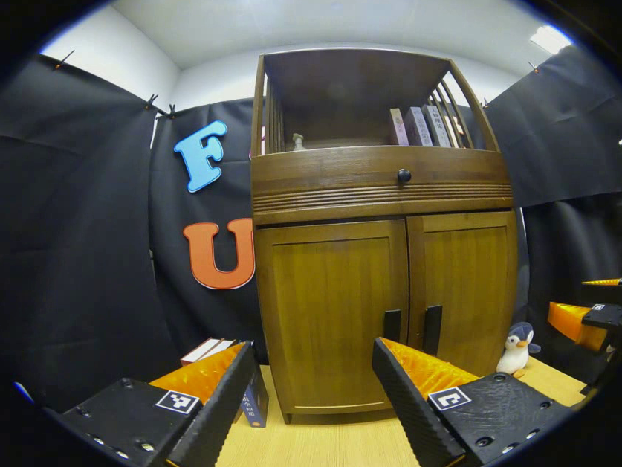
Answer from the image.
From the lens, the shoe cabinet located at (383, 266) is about 379 mm away.
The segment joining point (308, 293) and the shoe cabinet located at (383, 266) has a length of 136 mm.
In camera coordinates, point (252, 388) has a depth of 408 mm.
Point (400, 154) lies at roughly 380 mm from the camera.
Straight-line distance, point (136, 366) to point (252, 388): 544 mm.
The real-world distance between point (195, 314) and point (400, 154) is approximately 951 mm.
